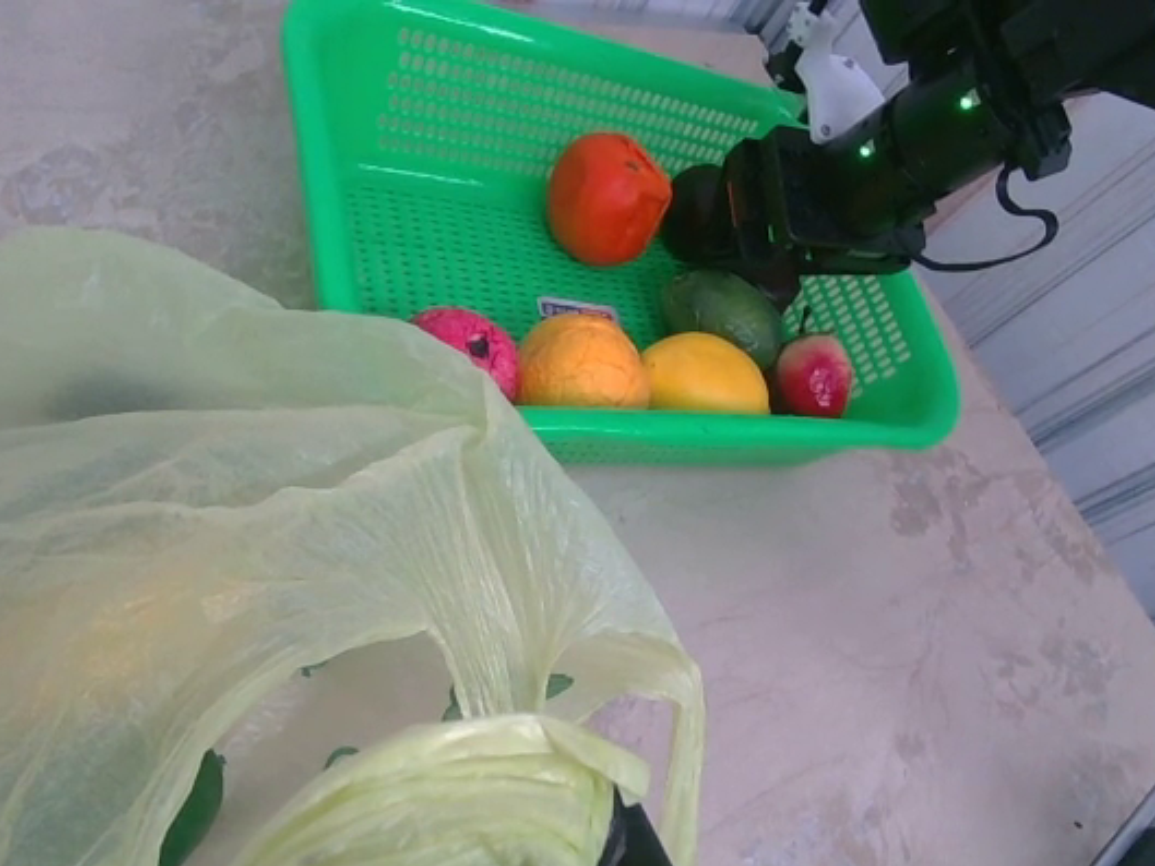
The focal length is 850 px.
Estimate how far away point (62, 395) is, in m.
0.319
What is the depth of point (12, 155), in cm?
40.0
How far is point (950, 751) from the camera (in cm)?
51.0
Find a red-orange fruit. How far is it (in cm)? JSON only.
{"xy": [610, 197], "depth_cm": 49.2}
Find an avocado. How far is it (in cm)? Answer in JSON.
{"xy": [728, 313], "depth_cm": 50.1}
